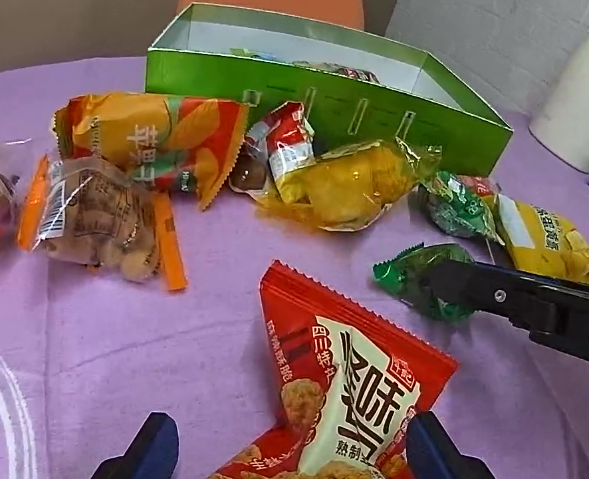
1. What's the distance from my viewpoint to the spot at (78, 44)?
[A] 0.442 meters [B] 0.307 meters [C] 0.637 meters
C
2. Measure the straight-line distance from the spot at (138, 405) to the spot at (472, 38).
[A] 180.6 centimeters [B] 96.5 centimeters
B
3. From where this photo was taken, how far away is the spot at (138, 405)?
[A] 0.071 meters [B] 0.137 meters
B
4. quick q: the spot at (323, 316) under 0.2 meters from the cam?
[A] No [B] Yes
B
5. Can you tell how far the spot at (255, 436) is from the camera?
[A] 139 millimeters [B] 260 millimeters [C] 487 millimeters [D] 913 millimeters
A
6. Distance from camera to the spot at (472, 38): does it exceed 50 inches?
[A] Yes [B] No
B
